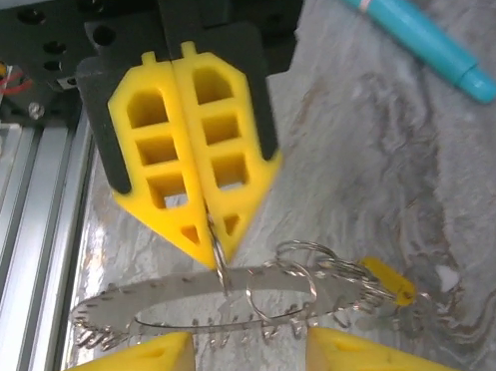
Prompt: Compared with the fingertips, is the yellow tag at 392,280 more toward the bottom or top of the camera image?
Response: top

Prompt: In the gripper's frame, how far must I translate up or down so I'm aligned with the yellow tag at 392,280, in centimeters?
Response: down: 11.4 cm

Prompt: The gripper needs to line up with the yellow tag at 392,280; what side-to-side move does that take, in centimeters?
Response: right: 11.4 cm

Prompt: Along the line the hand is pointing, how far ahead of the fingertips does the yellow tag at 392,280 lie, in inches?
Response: 7.0 in

